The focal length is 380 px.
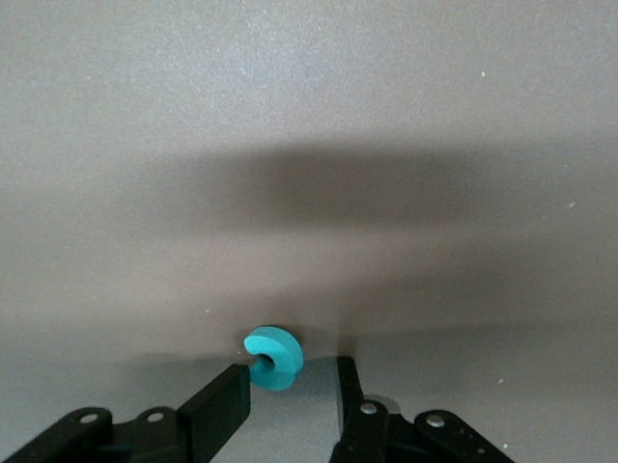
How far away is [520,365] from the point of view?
0.16 meters

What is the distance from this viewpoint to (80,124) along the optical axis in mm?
129

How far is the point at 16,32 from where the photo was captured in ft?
0.40

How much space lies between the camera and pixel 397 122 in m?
0.13

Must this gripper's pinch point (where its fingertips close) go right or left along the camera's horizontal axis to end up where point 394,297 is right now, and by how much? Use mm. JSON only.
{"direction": "right", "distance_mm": 43}

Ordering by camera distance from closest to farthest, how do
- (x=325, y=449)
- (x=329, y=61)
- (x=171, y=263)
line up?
(x=329, y=61) < (x=171, y=263) < (x=325, y=449)

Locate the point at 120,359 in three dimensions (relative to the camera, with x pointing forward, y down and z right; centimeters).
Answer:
(15.5, 5.2, -8.0)

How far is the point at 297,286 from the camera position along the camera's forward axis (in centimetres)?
14.5

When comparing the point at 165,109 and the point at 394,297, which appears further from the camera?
the point at 394,297

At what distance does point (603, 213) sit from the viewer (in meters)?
0.14

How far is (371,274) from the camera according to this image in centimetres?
14.4

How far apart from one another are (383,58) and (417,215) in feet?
0.18

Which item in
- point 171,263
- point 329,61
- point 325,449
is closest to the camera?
point 329,61

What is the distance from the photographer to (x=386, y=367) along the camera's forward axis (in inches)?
6.14

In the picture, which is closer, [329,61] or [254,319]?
[329,61]

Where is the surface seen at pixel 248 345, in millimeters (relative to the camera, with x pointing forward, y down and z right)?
(148, 44, -25)

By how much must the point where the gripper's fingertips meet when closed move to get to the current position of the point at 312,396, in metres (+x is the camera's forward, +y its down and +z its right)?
(-0.004, 0.007, 0.010)

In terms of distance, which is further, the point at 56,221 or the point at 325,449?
the point at 325,449

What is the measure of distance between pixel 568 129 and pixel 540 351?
0.09 meters

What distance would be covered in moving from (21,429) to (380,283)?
0.17 metres

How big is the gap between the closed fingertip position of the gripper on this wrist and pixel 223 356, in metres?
0.03

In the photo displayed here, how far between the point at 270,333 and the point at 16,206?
0.346 ft

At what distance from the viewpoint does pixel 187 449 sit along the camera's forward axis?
9.0 cm

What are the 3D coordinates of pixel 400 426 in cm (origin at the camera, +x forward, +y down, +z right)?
(11.4, 5.9, 2.7)

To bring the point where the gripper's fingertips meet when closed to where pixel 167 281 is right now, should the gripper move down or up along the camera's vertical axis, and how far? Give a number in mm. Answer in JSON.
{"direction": "up", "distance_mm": 45}

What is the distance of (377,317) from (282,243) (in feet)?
0.16

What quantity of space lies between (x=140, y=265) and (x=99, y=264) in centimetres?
1.6
